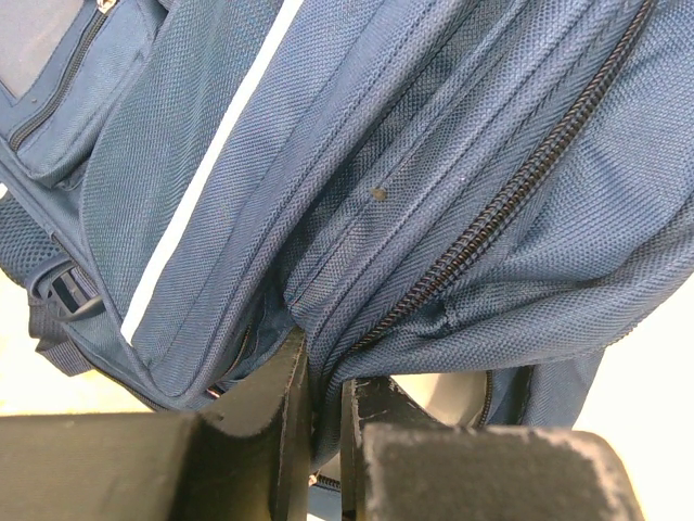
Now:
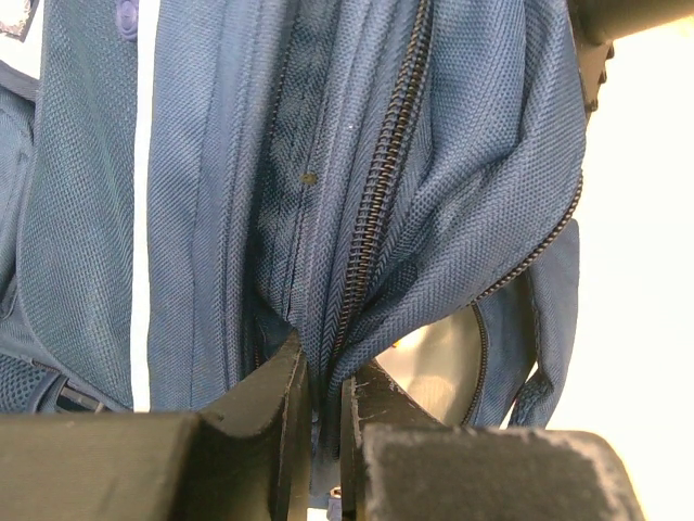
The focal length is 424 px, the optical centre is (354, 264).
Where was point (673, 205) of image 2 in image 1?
out of view
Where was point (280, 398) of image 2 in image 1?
on the gripper
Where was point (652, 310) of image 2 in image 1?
out of view
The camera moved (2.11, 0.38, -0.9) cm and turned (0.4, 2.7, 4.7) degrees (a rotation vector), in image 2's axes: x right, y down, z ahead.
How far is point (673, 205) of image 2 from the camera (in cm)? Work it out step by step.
Same point in image 1: out of view, so can't triangulate
Estimated depth ≈ 26.6 cm
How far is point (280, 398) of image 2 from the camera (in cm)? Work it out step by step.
Same point in image 1: it moves with the camera, so can't triangulate
Estimated depth ≈ 7.9 cm
